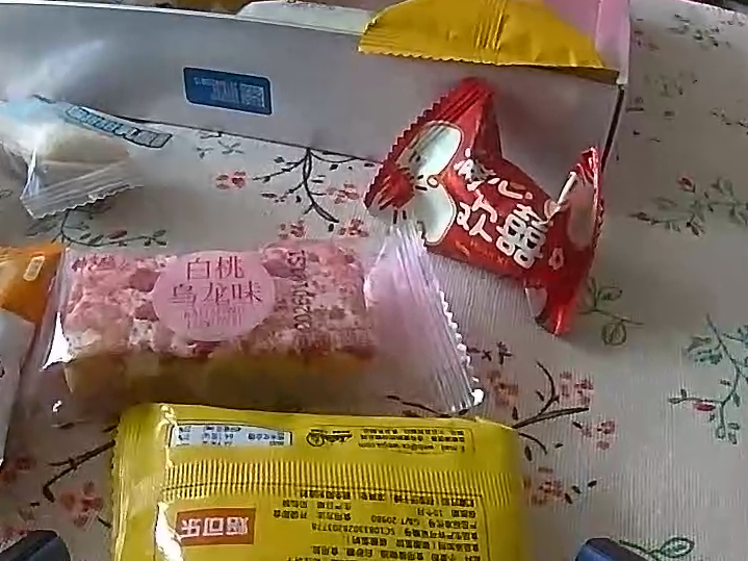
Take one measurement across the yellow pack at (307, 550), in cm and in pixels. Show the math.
True size: about 7.8 cm
Edges: (113, 548), (530, 553)
Size in the image = sqrt((530 - 113)^2 + (553 - 548)^2) = 417 px
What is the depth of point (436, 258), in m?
0.217
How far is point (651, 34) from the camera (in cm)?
34.4
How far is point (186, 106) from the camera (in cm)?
25.6
